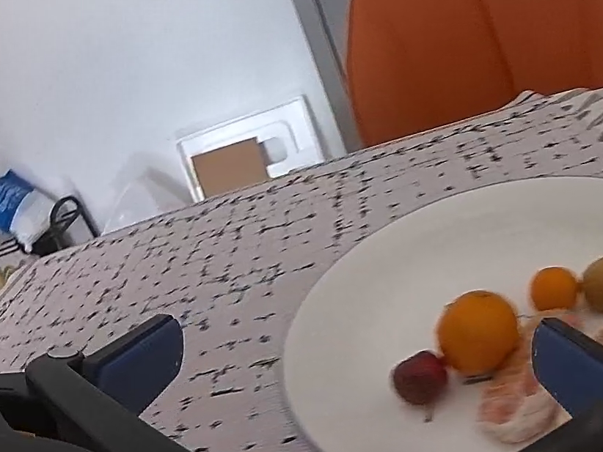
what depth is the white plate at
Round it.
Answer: 0.28 m
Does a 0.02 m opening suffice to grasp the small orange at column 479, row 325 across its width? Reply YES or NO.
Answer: NO
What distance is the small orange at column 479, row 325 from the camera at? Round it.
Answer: 0.22 m
